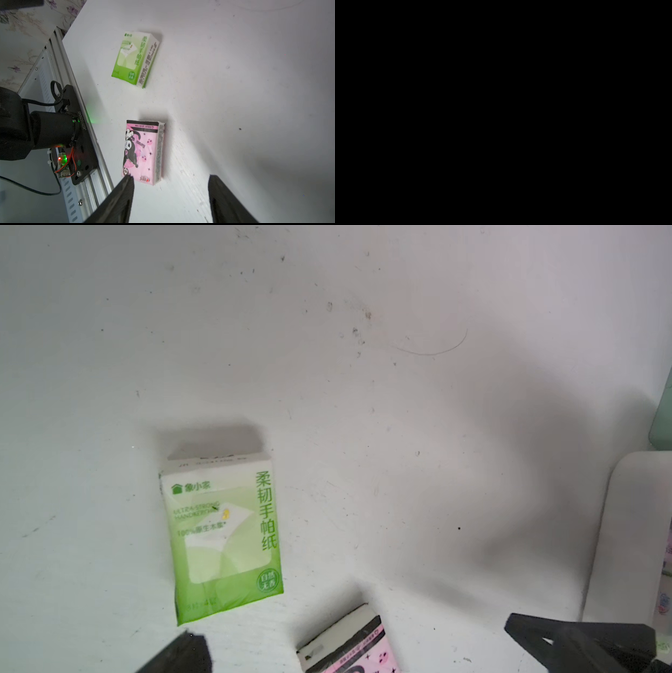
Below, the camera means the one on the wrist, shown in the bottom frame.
The lateral offset of the light green pack at pixel column 223, row 537 from the gripper fingertips is 8.0 cm to the left.
Right now, the storage box at pixel column 616, row 542 is 34.6 cm from the gripper tips.
The light green pack at pixel column 223, row 537 lies ahead of the gripper tips, along the gripper axis, by 8.2 cm.
